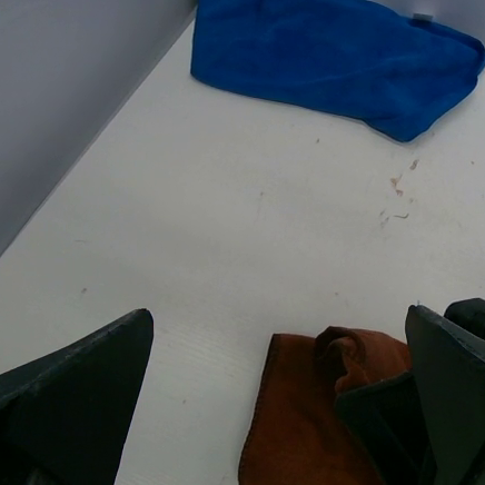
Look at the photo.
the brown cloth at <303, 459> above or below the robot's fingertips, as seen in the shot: below
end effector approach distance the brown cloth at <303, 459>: 1.6 cm
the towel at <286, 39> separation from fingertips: 43.8 cm
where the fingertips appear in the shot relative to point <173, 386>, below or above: above
